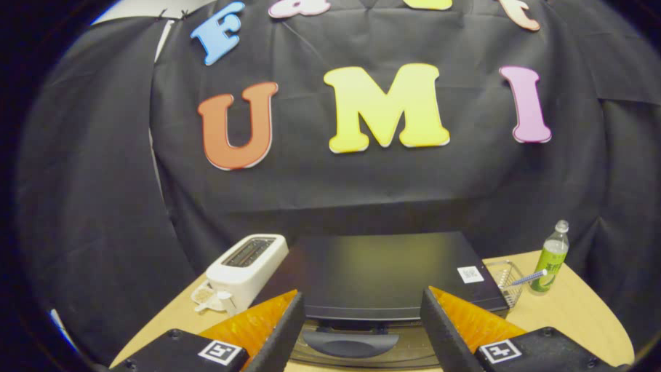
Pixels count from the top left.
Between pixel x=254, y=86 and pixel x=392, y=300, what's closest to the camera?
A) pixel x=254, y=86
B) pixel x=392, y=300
B
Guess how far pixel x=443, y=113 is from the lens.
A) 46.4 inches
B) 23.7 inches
B
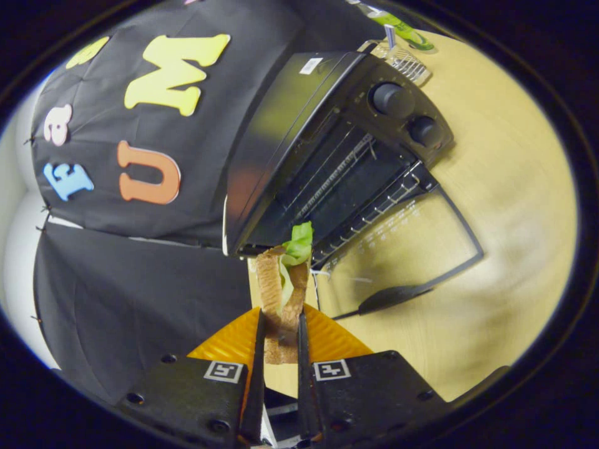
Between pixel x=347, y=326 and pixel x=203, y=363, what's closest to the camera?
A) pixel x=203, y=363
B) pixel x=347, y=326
A
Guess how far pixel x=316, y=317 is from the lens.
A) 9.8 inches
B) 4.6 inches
B
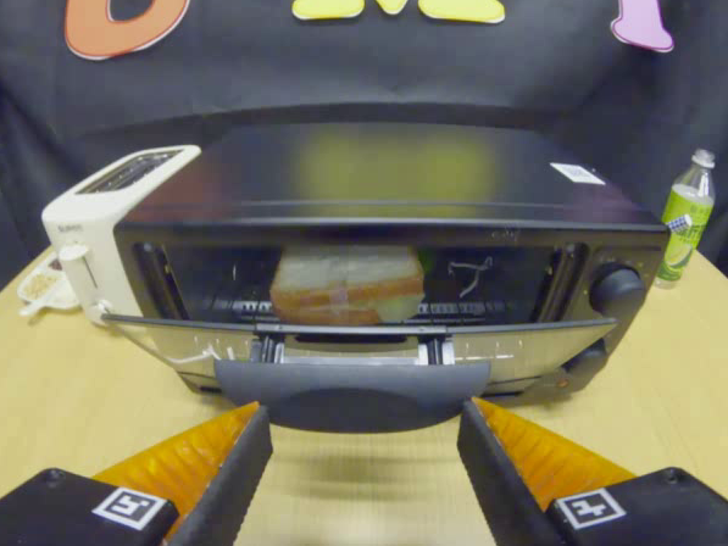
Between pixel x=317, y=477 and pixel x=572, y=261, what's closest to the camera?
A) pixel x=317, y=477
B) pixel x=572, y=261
B
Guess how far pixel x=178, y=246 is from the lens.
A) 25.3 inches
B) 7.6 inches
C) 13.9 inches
B
